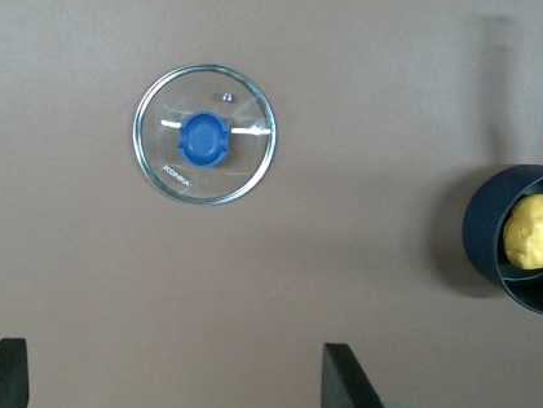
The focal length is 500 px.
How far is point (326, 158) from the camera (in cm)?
62.3
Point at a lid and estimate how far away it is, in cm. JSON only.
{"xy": [203, 134], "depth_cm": 56.4}
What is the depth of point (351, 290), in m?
0.651
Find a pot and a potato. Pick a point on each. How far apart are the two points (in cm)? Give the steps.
Pot: at (481, 235), depth ≈ 59.5 cm
Potato: at (538, 232), depth ≈ 57.2 cm
Difference across the image ≈ 5.4 cm
Depth difference = 59.5 − 57.2 = 2.3 cm
Total distance = √(difference across the image² + depth difference²) = √(5.4² + 2.3²) = 5.9 cm
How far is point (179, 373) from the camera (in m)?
0.668
